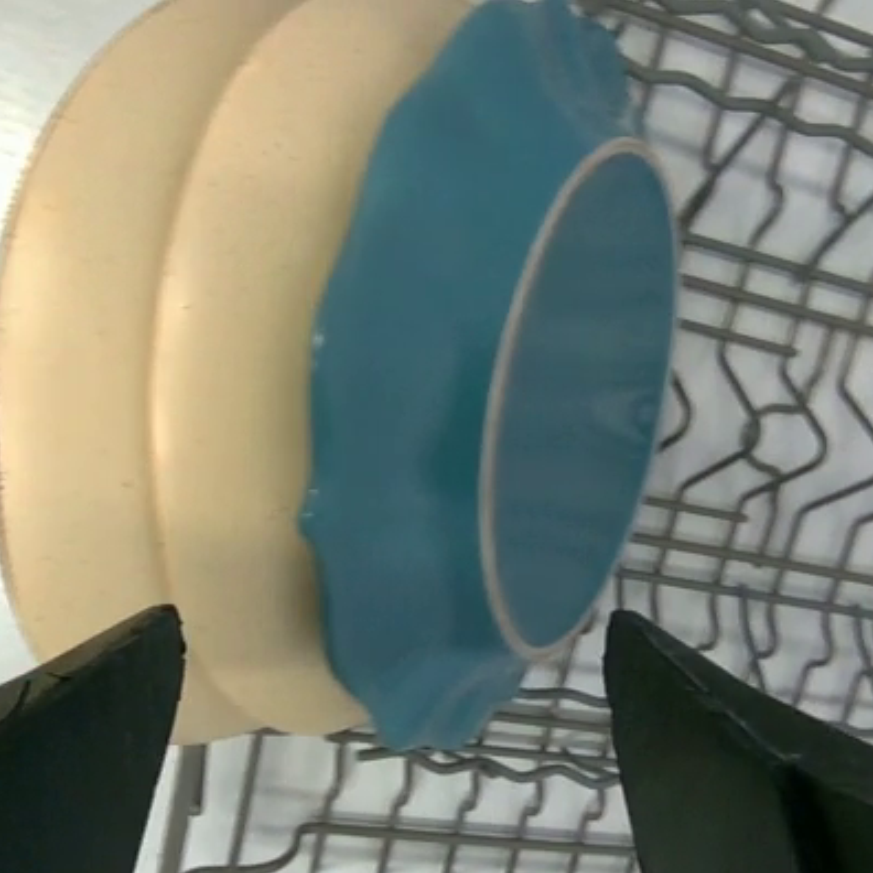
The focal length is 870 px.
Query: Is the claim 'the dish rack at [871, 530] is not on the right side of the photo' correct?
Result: no
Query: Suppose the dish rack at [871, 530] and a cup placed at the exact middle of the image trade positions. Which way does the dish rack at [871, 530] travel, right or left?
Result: left
